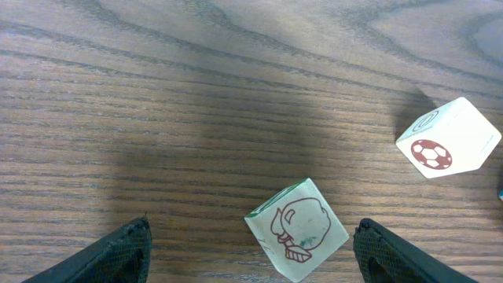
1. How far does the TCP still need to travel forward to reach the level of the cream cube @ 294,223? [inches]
0.3 inches
